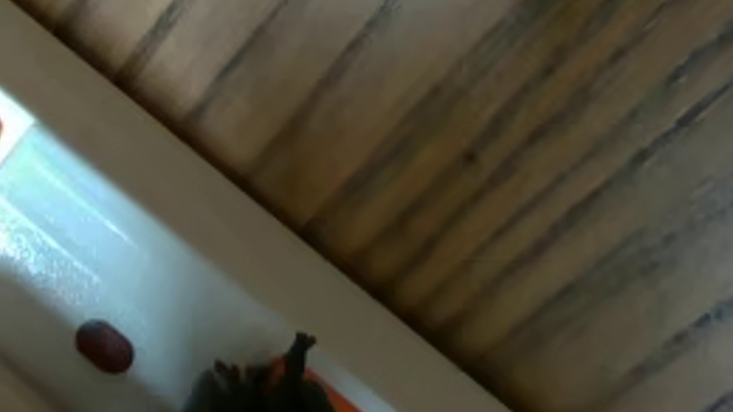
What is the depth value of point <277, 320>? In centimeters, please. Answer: 10.3 centimeters
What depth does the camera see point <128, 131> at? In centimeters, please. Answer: 10.8 centimeters
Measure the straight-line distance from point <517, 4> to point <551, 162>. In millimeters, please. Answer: 19 millimeters
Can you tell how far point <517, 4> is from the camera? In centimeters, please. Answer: 10.3 centimeters
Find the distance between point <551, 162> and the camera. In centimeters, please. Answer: 11.0 centimeters
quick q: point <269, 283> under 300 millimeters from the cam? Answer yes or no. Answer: yes
